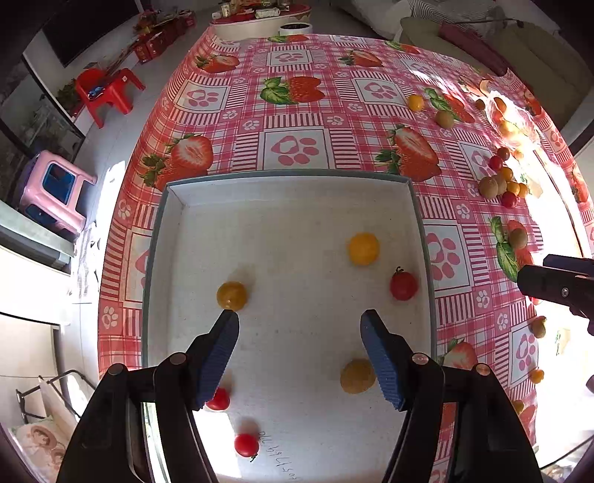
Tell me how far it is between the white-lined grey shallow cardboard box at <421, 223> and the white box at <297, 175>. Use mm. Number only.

103

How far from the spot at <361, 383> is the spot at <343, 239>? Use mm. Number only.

111

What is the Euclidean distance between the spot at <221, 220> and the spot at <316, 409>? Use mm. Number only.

172

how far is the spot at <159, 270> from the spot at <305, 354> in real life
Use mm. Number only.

131

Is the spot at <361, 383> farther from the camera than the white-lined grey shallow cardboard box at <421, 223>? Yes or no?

No

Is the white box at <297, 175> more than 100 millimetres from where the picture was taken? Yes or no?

Yes

